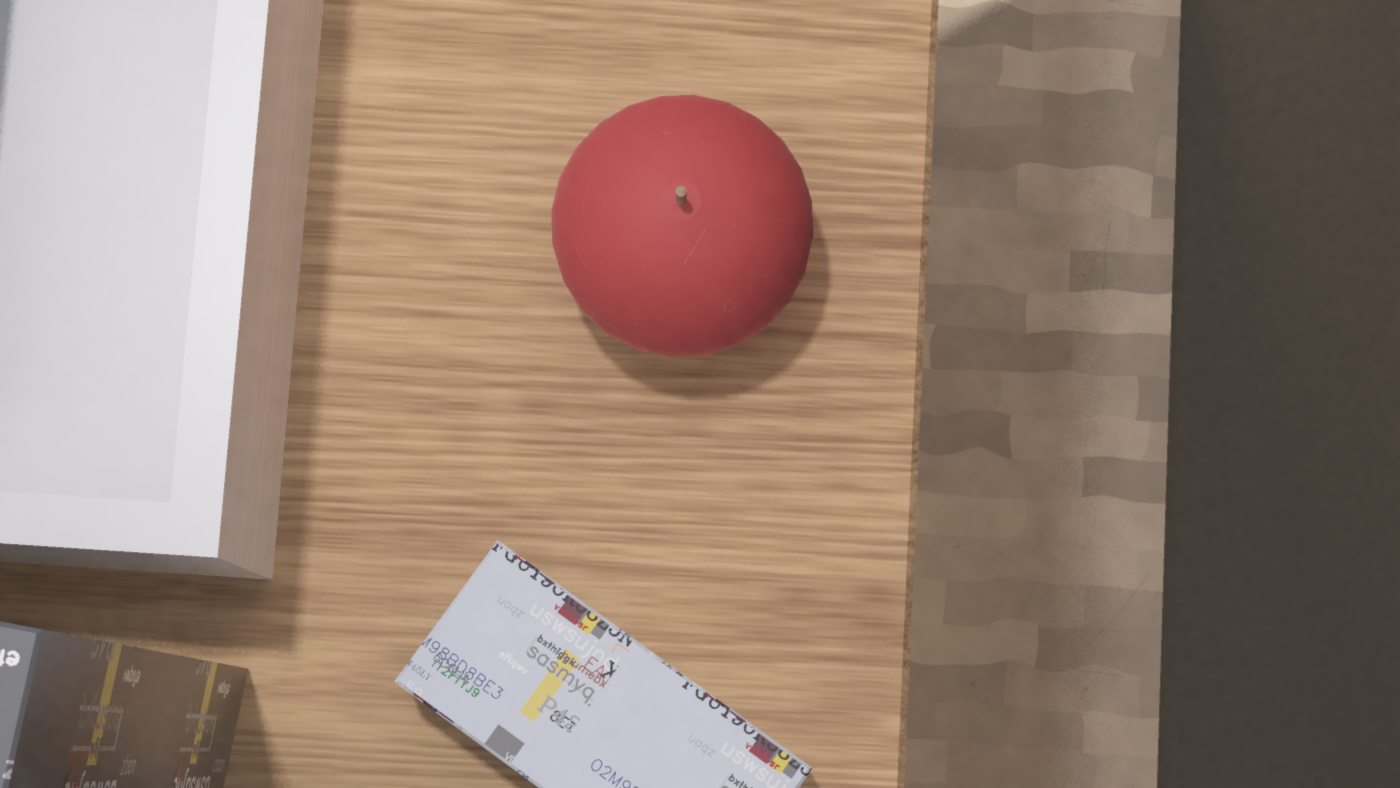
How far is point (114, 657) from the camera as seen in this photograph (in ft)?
1.671

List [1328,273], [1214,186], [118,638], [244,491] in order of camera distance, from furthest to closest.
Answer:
[1214,186], [1328,273], [118,638], [244,491]

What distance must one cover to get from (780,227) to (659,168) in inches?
1.27

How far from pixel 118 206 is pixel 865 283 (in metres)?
0.193

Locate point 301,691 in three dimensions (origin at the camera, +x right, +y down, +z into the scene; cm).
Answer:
(-10.0, 7.5, 65.6)

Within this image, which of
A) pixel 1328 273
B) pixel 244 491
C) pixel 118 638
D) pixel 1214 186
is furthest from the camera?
pixel 1214 186

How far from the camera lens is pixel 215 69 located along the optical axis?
601mm

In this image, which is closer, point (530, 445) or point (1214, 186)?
point (530, 445)

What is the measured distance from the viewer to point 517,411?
0.666 metres

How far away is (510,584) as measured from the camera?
0.627 m

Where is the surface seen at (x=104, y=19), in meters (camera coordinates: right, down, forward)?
(-0.155, -0.097, 0.677)

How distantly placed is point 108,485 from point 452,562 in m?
0.089

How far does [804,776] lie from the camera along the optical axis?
2.038ft

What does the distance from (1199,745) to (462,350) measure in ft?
2.615

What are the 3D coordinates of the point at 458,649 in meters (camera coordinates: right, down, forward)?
(-0.058, 0.061, 0.625)

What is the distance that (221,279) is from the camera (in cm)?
59.4

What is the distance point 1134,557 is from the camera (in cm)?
151.0

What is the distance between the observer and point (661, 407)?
26.21 inches

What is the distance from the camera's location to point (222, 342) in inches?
23.32

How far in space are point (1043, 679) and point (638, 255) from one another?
933mm

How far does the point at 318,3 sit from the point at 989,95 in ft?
3.016

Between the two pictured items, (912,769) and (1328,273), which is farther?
(912,769)

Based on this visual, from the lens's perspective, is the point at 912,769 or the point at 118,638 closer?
the point at 118,638
